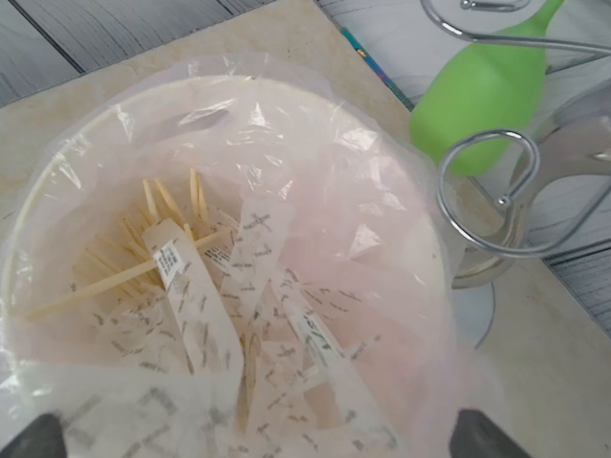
Measured along the approach axis, the fingertips are short of the white bin at (33, 225) by 9.3 centimeters.
To line the gripper up with the white bin at (33, 225), it needs to move 10.1 centimeters left.
The pinkish liner bag at (383, 200) lies ahead of the gripper tips, along the gripper axis, by 12.3 centimeters.
The left/right displacement of the pinkish liner bag at (383, 200) relative to the tool tip is 5.9 centimeters right.
